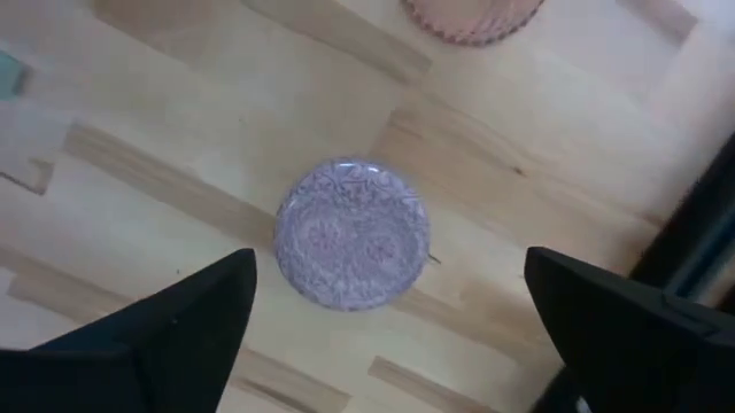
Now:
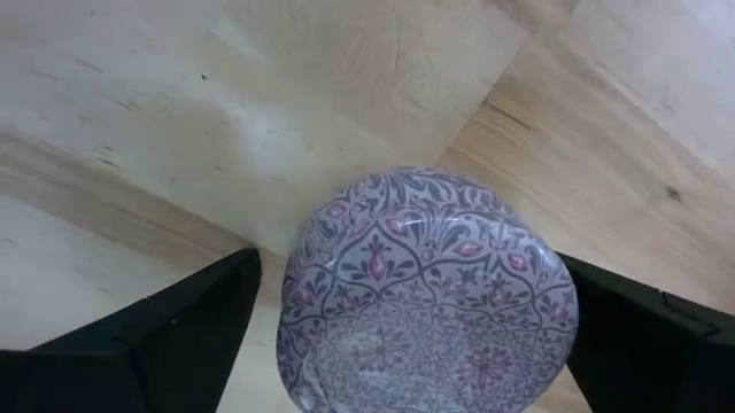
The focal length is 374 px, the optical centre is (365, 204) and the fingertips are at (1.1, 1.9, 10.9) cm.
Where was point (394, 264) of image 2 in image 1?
[322, 184]
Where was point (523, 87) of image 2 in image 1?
[409, 114]
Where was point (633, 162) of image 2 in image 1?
[487, 153]
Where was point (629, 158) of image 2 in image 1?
[484, 151]
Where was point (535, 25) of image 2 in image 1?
[408, 82]
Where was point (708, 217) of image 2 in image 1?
[546, 186]
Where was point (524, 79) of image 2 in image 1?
[409, 110]
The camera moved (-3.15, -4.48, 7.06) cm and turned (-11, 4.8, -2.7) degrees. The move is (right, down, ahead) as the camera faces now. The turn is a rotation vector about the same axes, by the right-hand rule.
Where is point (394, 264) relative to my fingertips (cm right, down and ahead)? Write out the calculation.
In image 1: (322, 184)
Lens distortion: small
Without the rotation = (322, 184) rotated by (11, -4.8, 2.7) degrees = (291, 107)
Shift in y = 107 − 264 = -157 px
Pixels from centre = 107 − 204 = -97 px
Depth = (focal length × move down − pixels from centre × move ahead) ÷ shift = (374 × (-4.48) − (-97) × 7.06) ÷ (-157) = (-1675.52 − (-684.82)) ÷ (-157) = -990.7 ÷ (-157) = 6.3 cm
Right of the camera = (x − centre x) × depth ÷ focal length = (394 − 365) × 6.3 ÷ 374 = 0.5 cm
Down from the camera = (y − centre y) × depth ÷ focal length = (264 − 204) × 6.3 ÷ 374 = 1.0 cm
From the fingertips = (right, down, depth) − fingertips = (0.5, 1.0, 6.3) − (1.1, 1.9, 10.9) = (-0.6, -0.9, -4.6) cm
Between the fingers? no
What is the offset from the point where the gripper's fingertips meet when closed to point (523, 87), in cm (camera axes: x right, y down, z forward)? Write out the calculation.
In image 1: (409, 114)
Lens distortion: small
Without the rotation = (409, 114) rotated by (11, -4.8, 2.7) degrees = (385, 36)
Shift in x = 385 − 523 = -138 px
Pixels from centre = 385 − 365 = 20 px
Depth = (focal length × move right − pixels from centre × move ahead) ÷ shift = (374 × (-3.15) − 20 × 7.06) ÷ (-138) = (-1178.1 − 141.2) ÷ (-138) = -1319.3 ÷ (-138) = 9.6 cm
Right of the camera = (x − centre x) × depth ÷ focal length = (523 − 365) × 9.6 ÷ 374 = 4.1 cm
Down from the camera = (y − centre y) × depth ÷ focal length = (87 − 204) × 9.6 ÷ 374 = -3.0 cm
From the fingertips = (right, down, depth) − fingertips = (4.1, -3.0, 9.6) − (1.1, 1.9, 10.9) = (3.0, -4.9, -1.3) cm
Between the fingers? no
